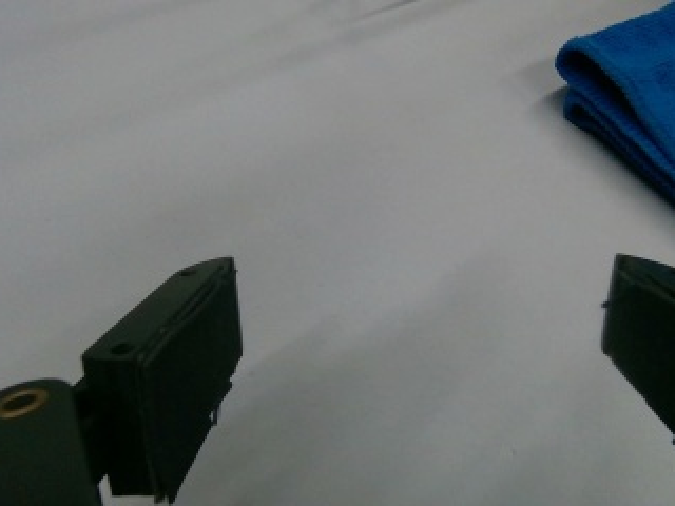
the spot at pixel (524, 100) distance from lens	19 centimetres
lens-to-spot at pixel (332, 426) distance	12 centimetres
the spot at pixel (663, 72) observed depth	18 centimetres
